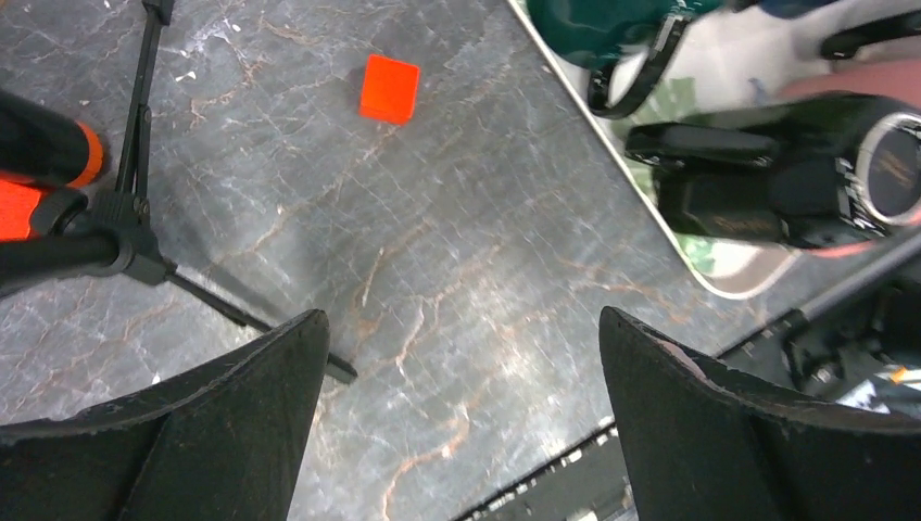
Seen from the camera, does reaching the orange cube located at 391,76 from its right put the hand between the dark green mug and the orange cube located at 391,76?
Yes

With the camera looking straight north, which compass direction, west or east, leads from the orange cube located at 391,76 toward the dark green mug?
East

